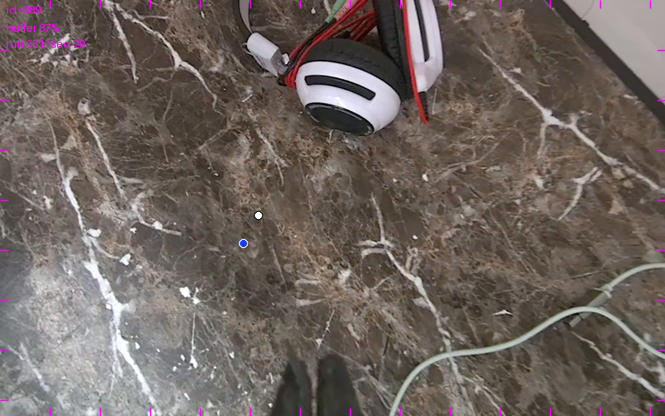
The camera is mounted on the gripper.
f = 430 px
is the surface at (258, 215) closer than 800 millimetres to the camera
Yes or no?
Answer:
yes
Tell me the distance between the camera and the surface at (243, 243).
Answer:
Approximately 411 millimetres.
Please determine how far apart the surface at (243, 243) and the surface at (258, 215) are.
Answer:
They're about 28 millimetres apart.
